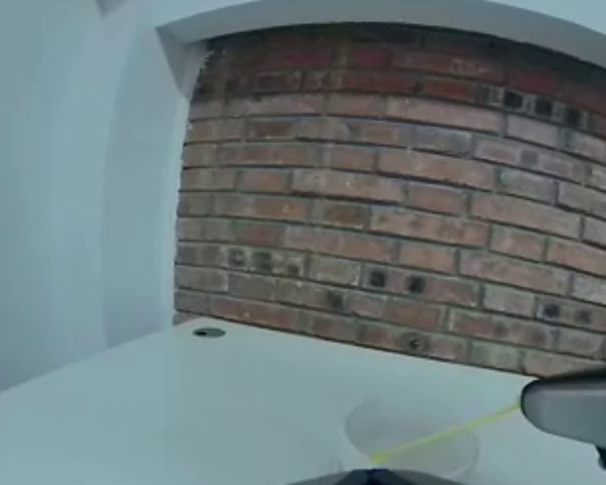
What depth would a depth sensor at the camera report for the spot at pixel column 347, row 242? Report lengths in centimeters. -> 59.2
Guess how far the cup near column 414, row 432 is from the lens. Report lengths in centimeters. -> 17.4
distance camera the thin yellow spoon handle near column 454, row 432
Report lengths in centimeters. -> 16.2
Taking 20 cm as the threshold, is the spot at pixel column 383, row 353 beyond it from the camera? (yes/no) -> yes
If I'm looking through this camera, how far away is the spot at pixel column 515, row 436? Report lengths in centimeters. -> 25.5
